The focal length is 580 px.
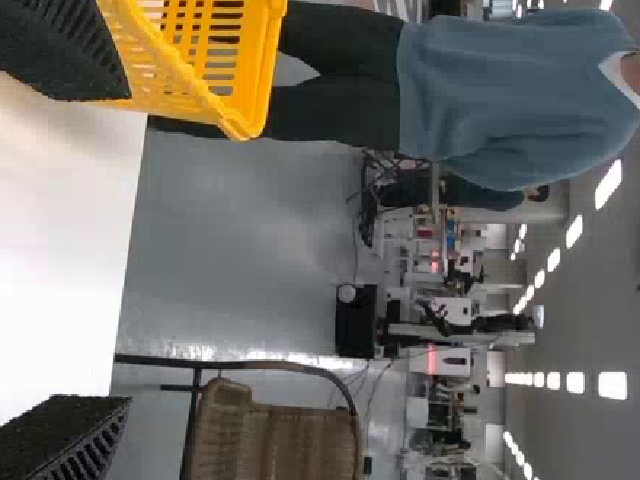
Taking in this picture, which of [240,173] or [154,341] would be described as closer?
[154,341]

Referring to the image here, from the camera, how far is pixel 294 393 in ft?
11.69

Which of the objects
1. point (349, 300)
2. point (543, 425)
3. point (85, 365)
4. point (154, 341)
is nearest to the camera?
point (85, 365)

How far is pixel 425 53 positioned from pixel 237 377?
1755mm

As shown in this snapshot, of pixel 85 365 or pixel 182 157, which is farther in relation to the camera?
pixel 182 157

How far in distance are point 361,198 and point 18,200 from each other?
499.8cm

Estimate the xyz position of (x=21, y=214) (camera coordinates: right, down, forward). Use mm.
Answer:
(-252, -22, 487)

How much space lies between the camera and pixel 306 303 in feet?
12.46

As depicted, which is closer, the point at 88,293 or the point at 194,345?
the point at 88,293

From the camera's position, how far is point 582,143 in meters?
1.49

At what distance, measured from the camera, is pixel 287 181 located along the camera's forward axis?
342.2 centimetres

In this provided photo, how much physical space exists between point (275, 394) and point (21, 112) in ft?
9.55

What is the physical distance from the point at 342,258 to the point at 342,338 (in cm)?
68.5

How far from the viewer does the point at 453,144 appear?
157.0 centimetres

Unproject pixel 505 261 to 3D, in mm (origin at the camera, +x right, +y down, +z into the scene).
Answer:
(2671, 305, 8190)

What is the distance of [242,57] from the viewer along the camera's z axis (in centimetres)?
52.9

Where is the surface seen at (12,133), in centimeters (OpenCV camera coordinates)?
(-25.3, -8.8, 47.6)

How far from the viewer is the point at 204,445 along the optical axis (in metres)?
1.49

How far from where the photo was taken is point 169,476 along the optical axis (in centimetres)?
211.0

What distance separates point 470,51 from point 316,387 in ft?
9.93

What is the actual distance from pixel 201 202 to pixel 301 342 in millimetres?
1643

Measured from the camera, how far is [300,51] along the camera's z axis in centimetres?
166.2

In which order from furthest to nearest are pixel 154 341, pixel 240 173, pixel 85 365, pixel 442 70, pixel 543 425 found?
pixel 543 425 → pixel 240 173 → pixel 154 341 → pixel 442 70 → pixel 85 365
